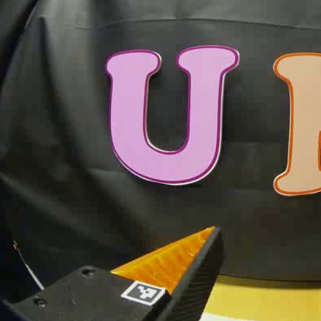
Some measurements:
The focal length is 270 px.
Operator: Compute the depth of the yellow-wood counter seen at (293, 301) in camera coordinates. [centimetres]
Robot: Maybe 50.4 centimeters.
Operator: Is it the spot at pixel (309, 113) or the spot at pixel (177, 180) that's farther from the camera?
Robot: That would be the spot at pixel (177, 180).
Operator: What distance separates the spot at pixel (118, 88) from the camera (centimetres)?
Robot: Roughly 58.6 centimeters.
Operator: In this picture, how far from the camera is the spot at pixel (260, 206) (centimetres)?
Robot: I'd say 52.3 centimeters.
Operator: How much more remote from the camera is the spot at pixel (284, 184) than the spot at pixel (189, 278) (centimetres)?
Robot: The spot at pixel (284, 184) is farther by 37.7 centimeters.
